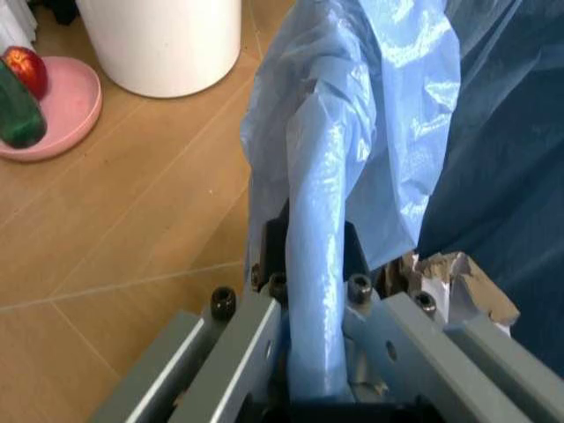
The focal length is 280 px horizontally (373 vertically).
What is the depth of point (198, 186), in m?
0.534
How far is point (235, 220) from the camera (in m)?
0.510
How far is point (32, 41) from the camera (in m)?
0.651
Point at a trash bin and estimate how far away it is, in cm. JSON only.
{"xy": [171, 48], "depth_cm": 54.9}
